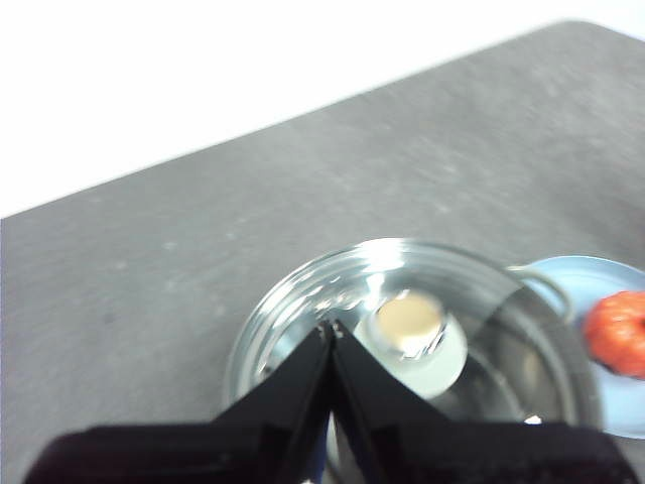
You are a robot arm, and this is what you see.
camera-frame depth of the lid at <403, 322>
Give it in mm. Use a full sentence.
In this image, the depth of the lid at <403, 322> is roughly 270 millimetres.
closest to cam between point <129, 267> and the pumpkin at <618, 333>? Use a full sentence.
Between point <129, 267> and the pumpkin at <618, 333>, the one more in the foreground is the pumpkin at <618, 333>.
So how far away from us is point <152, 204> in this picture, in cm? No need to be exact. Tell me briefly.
Along the camera's viewing axis, point <152, 204> is 68 centimetres out.
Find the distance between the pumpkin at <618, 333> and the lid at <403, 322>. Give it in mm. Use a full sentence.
The direct distance between the pumpkin at <618, 333> and the lid at <403, 322> works out to 251 millimetres.
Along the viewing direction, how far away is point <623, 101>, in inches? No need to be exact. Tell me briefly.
Point <623, 101> is at a depth of 30 inches.
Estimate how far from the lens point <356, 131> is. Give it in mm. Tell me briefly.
From the lens, point <356, 131> is about 762 millimetres away.
